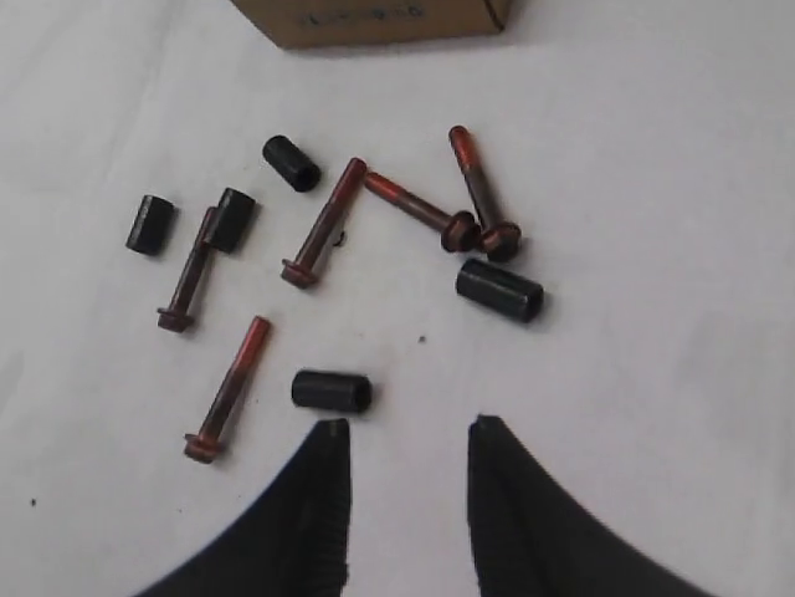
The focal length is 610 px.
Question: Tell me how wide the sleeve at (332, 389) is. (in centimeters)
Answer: 1.9 centimeters

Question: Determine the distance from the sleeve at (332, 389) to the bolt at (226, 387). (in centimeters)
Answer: 6.9 centimeters

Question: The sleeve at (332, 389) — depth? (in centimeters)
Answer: 28.7 centimeters

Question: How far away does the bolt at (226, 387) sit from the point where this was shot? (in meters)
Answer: 0.322 meters

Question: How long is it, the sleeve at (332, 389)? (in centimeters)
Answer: 4.0 centimeters

